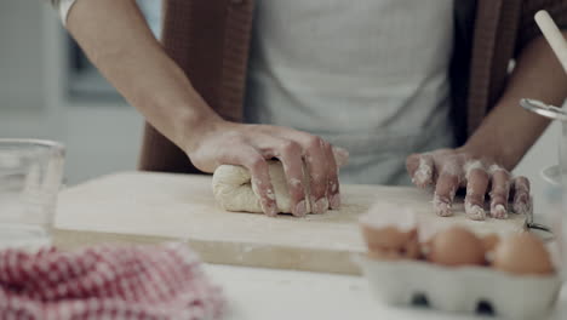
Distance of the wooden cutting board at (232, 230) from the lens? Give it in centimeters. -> Its depth is about 112.5 centimeters.
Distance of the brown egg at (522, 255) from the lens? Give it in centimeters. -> Its depth is about 86.8 centimeters.
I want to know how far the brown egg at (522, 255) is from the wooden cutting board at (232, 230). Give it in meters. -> I'd say 0.350 meters.
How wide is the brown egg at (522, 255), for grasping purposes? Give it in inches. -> About 1.7 inches across.
